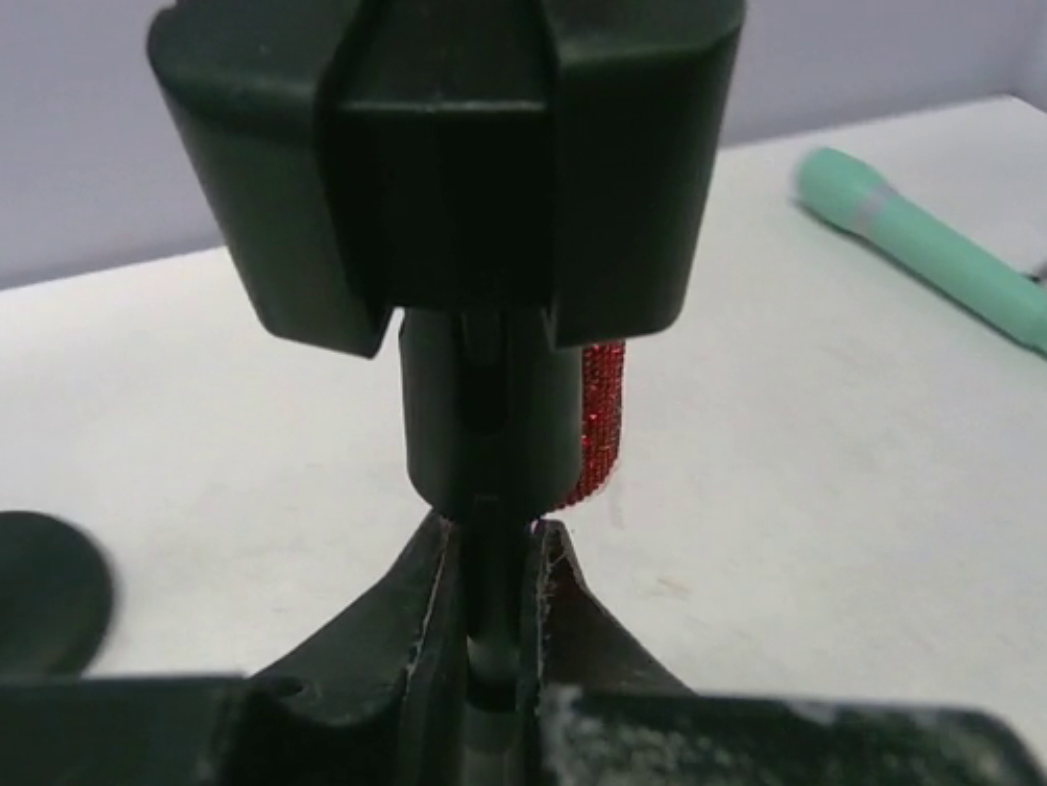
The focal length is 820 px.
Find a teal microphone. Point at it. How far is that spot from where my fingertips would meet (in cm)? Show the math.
Where the fingertips would meet: pixel (500, 533), depth ≈ 14.9 cm
Teal microphone: pixel (839, 188), depth ≈ 56.5 cm
Ahead = object depth − fingertip depth = 56.5 − 14.9 = 41.6 cm
Right of the fingertips ≈ 22.1 cm
Down from the fingertips ≈ -19.0 cm
Total distance = √(ahead² + right² + down²) = √(41.6² + 22.1² + (-19.0)²) = 50.8 cm
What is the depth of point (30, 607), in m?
0.339
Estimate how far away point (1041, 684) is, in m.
0.343
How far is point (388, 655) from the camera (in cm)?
8.4
